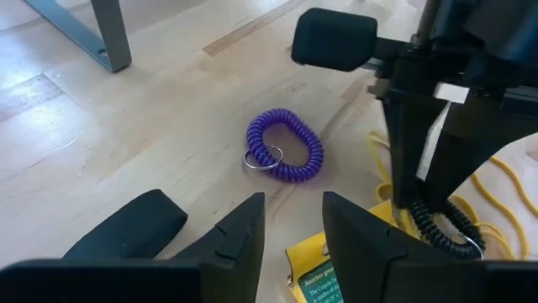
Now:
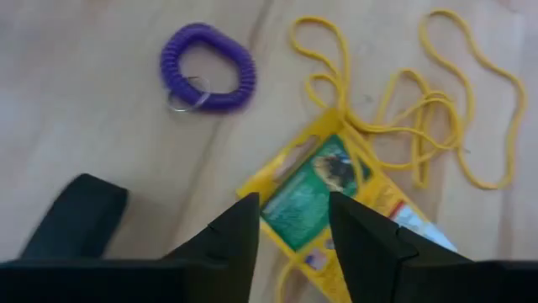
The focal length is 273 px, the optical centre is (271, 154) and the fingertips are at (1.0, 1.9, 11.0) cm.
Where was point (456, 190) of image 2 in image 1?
out of view
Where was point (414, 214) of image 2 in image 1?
out of view
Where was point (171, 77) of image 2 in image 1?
[252, 140]
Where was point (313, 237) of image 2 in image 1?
out of view
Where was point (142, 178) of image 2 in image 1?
[202, 211]
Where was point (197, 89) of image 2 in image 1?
[270, 155]
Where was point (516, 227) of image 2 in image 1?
out of view
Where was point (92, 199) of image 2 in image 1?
[158, 211]
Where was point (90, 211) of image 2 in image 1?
[152, 220]
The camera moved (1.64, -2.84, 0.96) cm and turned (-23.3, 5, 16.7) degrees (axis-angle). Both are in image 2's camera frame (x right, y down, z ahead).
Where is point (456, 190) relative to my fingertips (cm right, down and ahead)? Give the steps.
Same point in image 1: out of view, so can't triangulate
Depth by eye ≈ 17.0 cm
Right of the camera = (x - centre x) * depth / focal length = (456 - 271) * 17.0 / 273 = 11.5 cm
Down from the camera = (y - centre y) * depth / focal length = (190 - 154) * 17.0 / 273 = 2.2 cm
From the fingertips = (right, down, depth) - fingertips = (11.5, 2.2, 17.0) - (1.0, 1.9, 11.0) = (10.5, 0.3, 6.0) cm
Would closing now pinch that exact spot? no
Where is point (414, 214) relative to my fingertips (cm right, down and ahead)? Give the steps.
Same point in image 1: out of view, so can't triangulate
Depth by eye ≈ 15.0 cm
Right of the camera = (x - centre x) * depth / focal length = (414 - 271) * 15.0 / 273 = 7.9 cm
Down from the camera = (y - centre y) * depth / focal length = (214 - 154) * 15.0 / 273 = 3.3 cm
From the fingertips = (right, down, depth) - fingertips = (7.9, 3.3, 15.0) - (1.0, 1.9, 11.0) = (6.9, 1.4, 4.0) cm
Would closing now pinch that exact spot? no
